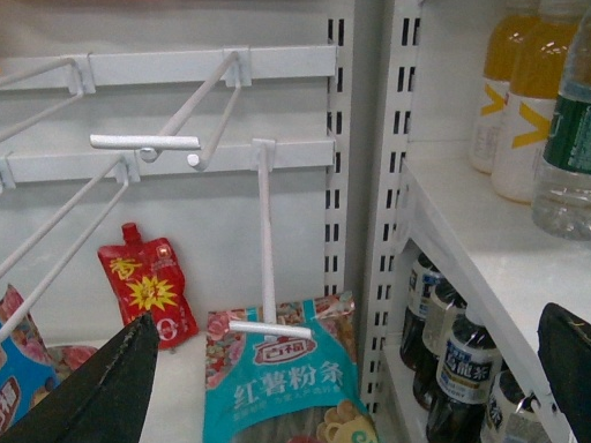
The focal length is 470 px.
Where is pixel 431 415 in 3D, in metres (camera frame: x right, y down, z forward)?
(0.160, 0.230, 0.538)

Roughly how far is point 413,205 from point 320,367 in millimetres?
210

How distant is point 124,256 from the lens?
0.570m

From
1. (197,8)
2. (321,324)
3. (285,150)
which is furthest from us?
(321,324)

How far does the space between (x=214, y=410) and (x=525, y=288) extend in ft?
1.152

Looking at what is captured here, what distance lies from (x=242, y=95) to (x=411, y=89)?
188 millimetres

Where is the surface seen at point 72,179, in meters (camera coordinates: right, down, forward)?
(-0.239, -0.045, 0.503)

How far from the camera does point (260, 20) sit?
1.517 feet

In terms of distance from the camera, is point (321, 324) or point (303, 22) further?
point (321, 324)

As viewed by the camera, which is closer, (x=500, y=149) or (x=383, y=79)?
(x=500, y=149)

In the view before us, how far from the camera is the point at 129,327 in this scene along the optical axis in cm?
9.2

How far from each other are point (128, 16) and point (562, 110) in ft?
1.276

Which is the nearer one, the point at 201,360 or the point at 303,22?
the point at 303,22

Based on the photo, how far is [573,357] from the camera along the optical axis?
0.289 ft

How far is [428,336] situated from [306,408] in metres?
0.171

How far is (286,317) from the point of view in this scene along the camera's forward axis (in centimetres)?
63.1

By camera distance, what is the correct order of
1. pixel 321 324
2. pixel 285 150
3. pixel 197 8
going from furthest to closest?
pixel 321 324 > pixel 285 150 > pixel 197 8

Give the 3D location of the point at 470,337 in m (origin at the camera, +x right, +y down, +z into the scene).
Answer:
(0.171, 0.114, 0.447)

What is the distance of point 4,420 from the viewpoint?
0.350 m

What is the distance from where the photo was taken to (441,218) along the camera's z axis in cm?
42.9

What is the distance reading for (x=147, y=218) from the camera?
55.9 centimetres

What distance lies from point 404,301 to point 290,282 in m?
0.167

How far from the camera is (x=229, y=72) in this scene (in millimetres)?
453
